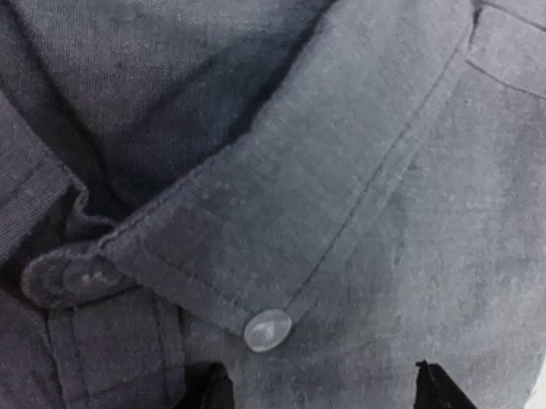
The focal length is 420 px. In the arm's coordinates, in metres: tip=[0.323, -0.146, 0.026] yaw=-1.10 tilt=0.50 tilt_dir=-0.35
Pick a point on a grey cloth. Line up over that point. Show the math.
Grey cloth: at (327, 128)
Spot straight below the gripper: (317, 373)
Gap right in the picture ≈ -0.003 m
Gap up in the picture ≈ 0.061 m
Picture right, in the arm's axes = (cos(yaw), sin(yaw)) = (cos(-1.10), sin(-1.10)) = (0.454, -0.891)
Picture up, in the arm's axes = (-sin(yaw), cos(yaw)) = (0.891, 0.454)
Move = gap right * picture right + gap up * picture up = -0.003 * (0.454, -0.891) + 0.061 * (0.891, 0.454) = (0.053, 0.030) m
Target = tip + move = (0.323, -0.146) + (0.053, 0.030) = (0.376, -0.116) m
Length of the move = sqrt(0.053^2 + 0.030^2) = 0.061 m
Lined up before moving (within 0.02 m)? 0.061 >= 0.02, so no
